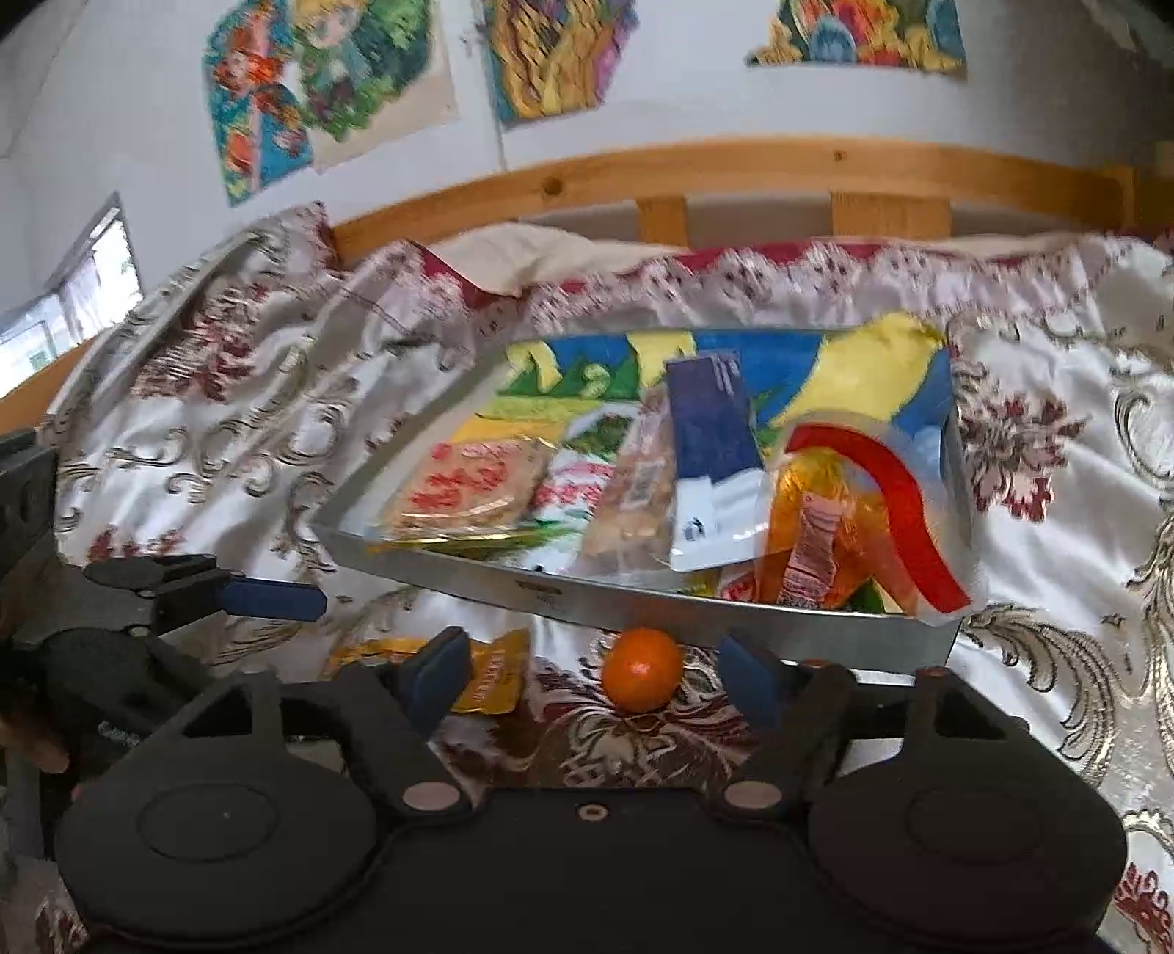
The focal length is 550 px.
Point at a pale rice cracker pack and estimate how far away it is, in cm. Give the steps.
Location: (461, 492)
Endpoints: (399, 493), (541, 480)
Size in pixels = √((541 − 399)² + (493 − 480)²) = 143 px
Physical size ≈ 7.7 cm
Depth = focal length × physical size / size in pixels = 550 × 7.7 / 143 = 29.6 cm
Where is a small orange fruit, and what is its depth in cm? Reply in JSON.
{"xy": [642, 668], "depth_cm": 19.5}
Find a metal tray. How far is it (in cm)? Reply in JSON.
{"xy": [439, 577], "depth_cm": 27.3}
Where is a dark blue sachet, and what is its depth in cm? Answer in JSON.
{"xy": [708, 434], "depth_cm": 23.3}
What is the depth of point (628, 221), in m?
0.499
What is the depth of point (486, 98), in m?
0.508
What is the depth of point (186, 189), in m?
0.706
